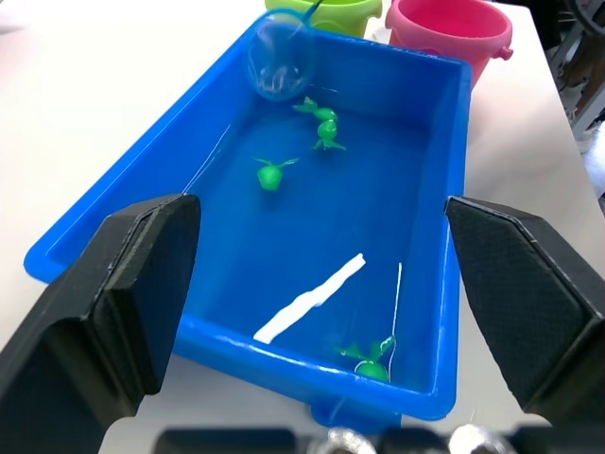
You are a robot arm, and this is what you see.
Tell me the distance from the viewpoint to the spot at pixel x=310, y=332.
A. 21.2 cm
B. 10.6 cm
A
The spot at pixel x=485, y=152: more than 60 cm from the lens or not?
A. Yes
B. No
B
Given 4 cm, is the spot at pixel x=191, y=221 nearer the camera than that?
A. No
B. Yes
A
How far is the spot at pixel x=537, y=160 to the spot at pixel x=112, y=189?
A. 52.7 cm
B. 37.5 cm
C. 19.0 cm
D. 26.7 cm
B
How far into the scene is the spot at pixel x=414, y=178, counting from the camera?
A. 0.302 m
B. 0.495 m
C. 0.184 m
A
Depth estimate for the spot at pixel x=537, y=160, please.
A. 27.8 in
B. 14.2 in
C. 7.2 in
B
